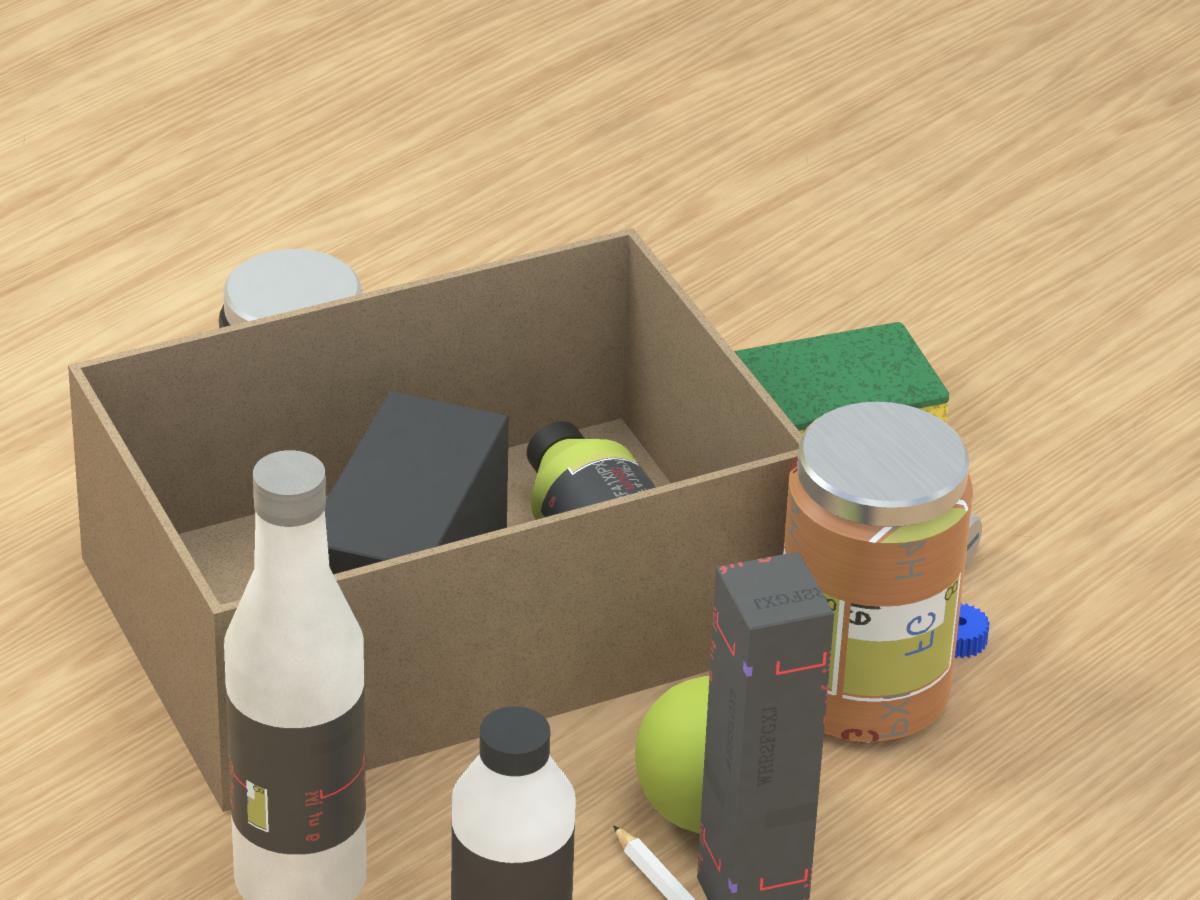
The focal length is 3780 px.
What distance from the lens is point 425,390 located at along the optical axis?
1.915 meters

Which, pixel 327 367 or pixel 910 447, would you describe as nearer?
pixel 910 447

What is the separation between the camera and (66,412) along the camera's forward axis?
6.498ft

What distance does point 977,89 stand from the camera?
2254mm

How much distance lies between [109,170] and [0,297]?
0.135m

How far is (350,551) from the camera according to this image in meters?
1.758

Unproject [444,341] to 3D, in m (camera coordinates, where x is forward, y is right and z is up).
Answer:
(1.901, -0.078, 0.055)

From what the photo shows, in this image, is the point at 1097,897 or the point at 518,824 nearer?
the point at 518,824

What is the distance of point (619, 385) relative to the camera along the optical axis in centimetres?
197.1

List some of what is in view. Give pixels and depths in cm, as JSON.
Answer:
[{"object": "jar", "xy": [884, 560], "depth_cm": 171.9}]

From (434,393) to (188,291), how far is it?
21.4 centimetres

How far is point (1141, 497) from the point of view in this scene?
1.949 meters

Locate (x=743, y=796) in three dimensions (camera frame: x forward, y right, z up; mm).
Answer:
(1634, 62, -150)

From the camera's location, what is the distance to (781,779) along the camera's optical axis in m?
1.635

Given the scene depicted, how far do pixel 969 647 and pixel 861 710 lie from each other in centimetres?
9.1

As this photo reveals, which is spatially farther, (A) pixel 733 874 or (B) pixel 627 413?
(B) pixel 627 413

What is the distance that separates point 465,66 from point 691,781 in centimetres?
68.4

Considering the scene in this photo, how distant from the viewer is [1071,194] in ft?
7.115
